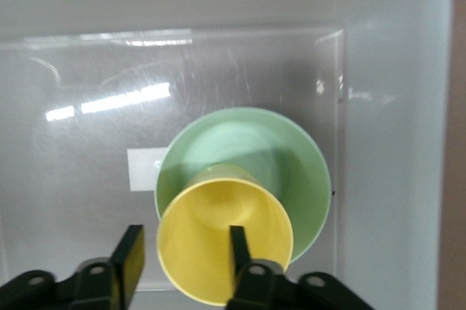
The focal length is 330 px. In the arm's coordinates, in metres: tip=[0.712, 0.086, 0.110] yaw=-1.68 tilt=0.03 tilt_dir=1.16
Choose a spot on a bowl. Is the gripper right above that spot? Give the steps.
Bowl: pixel (304, 171)
Spot straight below the gripper: (197, 199)
Offset right in the picture ≈ 0.082 m
Offset up in the picture ≈ 0.025 m
Picture right, in the arm's axes = (cos(yaw), sin(yaw)) = (cos(-1.68), sin(-1.68)) = (-0.109, -0.994)
Picture up, in the arm's axes = (-sin(yaw), cos(yaw)) = (0.994, -0.109)
Move = offset right × picture right + offset up × picture up = 0.082 × (-0.109, -0.994) + 0.025 × (0.994, -0.109) = (0.016, -0.084) m
New position = tip + move = (0.712, 0.086) + (0.016, -0.084) = (0.728, 0.002) m
Length of the move = √(0.016² + (-0.084)²) = 0.086 m
Lined up (within 0.02 m)? 0.086 ≥ 0.02, so no
